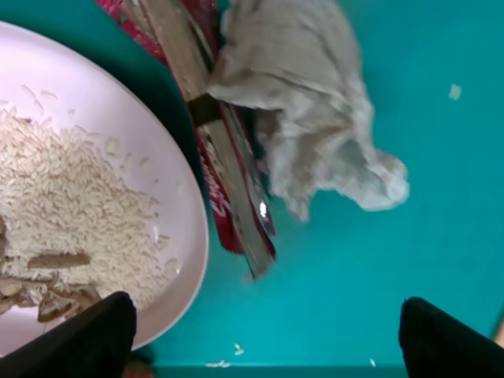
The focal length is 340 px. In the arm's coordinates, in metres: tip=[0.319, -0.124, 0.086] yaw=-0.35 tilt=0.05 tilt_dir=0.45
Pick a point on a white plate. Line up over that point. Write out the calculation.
White plate: pixel (35, 62)
Where the gripper would land: (263, 243)
Error right in the picture: about -0.096 m
Error up in the picture: about 0.060 m
Picture right, in the arm's axes = (cos(yaw), sin(yaw)) = (cos(-0.35), sin(-0.35)) = (0.939, -0.343)
Picture up, in the arm's axes = (-sin(yaw), cos(yaw)) = (0.343, 0.939)
Move = error right * picture right + error up * picture up = -0.096 * (0.939, -0.343) + 0.060 * (0.343, 0.939) = (-0.070, 0.089) m
New position = tip + move = (0.319, -0.124) + (-0.070, 0.089) = (0.249, -0.035) m
Length of the move = sqrt((-0.070)^2 + 0.089^2) = 0.113 m
Lined up already (within 0.02 m)? 0.113 >= 0.02, so no
